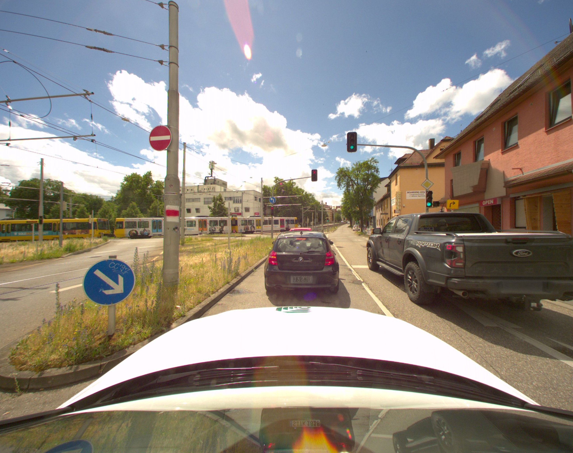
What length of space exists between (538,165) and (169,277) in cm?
1292

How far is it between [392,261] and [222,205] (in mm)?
71479

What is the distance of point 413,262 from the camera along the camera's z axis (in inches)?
170

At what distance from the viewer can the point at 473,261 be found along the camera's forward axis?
9.29 feet

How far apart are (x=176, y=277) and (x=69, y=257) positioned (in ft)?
37.3

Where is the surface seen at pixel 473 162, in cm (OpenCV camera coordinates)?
(1028, -347, 1202)

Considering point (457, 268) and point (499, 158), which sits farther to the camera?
point (499, 158)

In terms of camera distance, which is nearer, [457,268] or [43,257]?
[457,268]

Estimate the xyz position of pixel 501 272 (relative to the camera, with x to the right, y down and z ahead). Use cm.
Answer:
(273, 61, 277)

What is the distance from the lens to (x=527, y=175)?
8022 mm

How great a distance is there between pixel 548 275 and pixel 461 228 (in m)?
1.80

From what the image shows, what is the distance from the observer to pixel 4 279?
6677 mm

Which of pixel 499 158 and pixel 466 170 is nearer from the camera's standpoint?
pixel 499 158

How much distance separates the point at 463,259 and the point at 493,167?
1110 cm

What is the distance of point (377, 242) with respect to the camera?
6688mm

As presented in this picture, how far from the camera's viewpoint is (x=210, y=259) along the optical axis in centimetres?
878

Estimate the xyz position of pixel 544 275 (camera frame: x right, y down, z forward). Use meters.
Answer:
(3.25, 0.63, 2.74)

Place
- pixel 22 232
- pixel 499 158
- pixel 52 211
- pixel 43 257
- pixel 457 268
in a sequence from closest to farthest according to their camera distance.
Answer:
pixel 457 268
pixel 499 158
pixel 43 257
pixel 22 232
pixel 52 211

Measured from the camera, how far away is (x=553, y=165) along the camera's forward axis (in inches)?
293

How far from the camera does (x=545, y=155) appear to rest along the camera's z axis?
307 inches

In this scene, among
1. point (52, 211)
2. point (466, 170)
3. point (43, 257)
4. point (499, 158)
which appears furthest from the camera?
point (52, 211)

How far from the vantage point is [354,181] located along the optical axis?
41316mm

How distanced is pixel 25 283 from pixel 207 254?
5.80 metres
